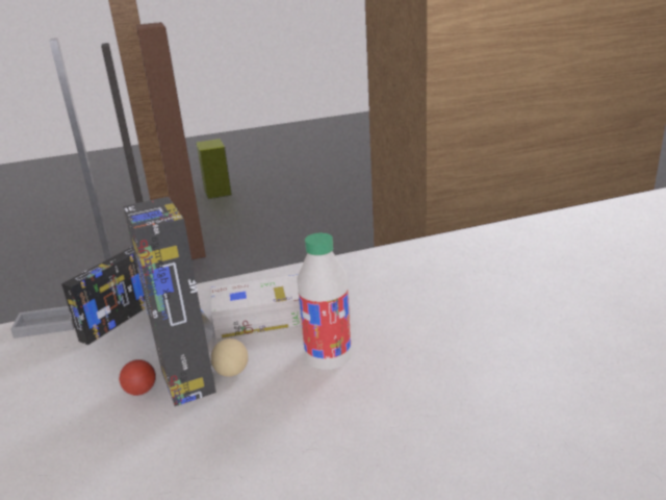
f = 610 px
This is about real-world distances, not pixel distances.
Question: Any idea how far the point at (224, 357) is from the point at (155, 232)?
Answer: Approximately 17.7 cm

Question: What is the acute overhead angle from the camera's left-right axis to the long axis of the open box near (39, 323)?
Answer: Approximately 10°

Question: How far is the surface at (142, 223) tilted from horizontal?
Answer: Approximately 2°

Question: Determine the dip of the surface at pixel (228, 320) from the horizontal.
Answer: Approximately 90°

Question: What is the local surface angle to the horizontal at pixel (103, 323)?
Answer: Approximately 90°

